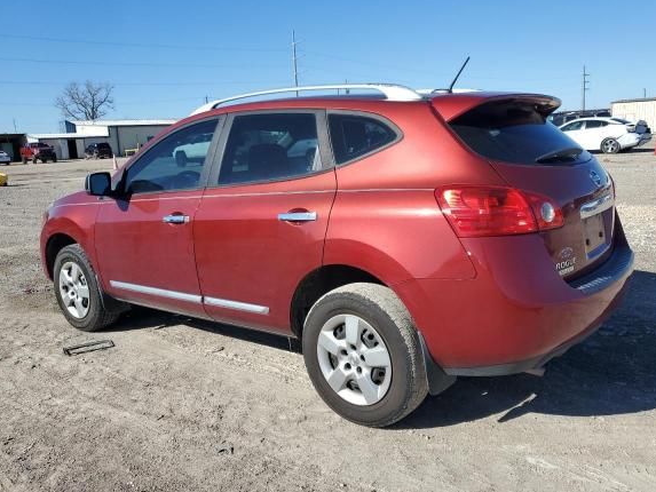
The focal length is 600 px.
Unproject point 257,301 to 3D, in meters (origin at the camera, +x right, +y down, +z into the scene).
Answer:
(-0.44, 0.34, 3.70)

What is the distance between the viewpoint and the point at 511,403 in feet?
11.4

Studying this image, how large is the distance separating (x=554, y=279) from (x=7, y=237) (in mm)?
10269

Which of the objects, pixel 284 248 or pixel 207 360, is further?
pixel 207 360

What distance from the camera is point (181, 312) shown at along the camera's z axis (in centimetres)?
435

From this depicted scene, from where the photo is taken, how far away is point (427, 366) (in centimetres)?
299

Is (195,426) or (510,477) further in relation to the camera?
(195,426)

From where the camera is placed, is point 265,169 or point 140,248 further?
point 140,248

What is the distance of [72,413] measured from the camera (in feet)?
11.9

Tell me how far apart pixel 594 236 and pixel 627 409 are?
38.8 inches

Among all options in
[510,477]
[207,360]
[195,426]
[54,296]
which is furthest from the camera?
[54,296]

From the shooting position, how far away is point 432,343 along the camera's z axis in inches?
116

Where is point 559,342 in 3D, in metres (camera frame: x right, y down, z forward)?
(1.13, 0.47, 2.89)

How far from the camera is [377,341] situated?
3.13 meters

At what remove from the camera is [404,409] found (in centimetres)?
307

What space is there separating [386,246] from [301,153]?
902 millimetres

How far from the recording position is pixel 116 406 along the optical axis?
368 centimetres

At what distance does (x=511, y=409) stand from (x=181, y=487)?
184cm

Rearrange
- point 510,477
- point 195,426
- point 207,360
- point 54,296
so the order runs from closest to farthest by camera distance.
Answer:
1. point 510,477
2. point 195,426
3. point 207,360
4. point 54,296

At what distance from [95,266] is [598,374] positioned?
382cm

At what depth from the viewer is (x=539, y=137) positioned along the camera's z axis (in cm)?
335

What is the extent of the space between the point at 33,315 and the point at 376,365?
158 inches

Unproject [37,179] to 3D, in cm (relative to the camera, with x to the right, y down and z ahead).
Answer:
(-1527, -352, 3175)
